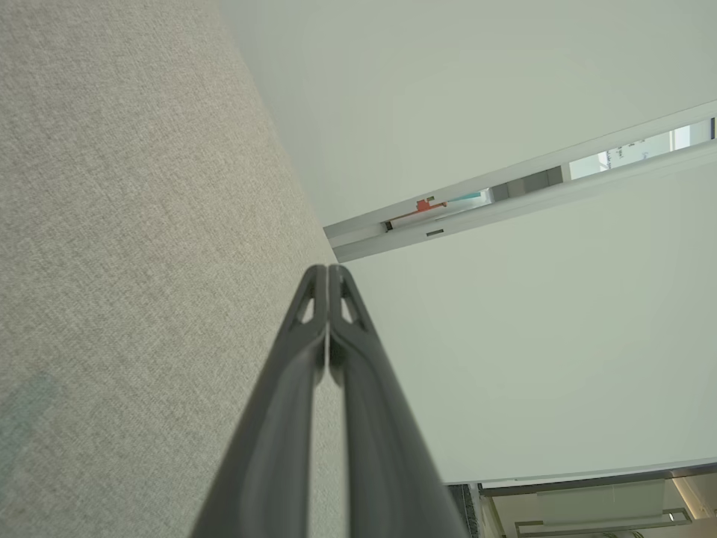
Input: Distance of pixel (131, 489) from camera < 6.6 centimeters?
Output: no
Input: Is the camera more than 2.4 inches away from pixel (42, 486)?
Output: yes
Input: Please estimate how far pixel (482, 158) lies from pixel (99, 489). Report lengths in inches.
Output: Straight line: 28.1 inches.
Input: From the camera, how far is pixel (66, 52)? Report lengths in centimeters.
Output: 15.8 centimeters or so.
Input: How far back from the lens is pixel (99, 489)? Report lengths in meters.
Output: Roughly 0.136 meters from the viewpoint.
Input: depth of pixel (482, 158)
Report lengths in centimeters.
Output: 69.2 centimeters from the camera.
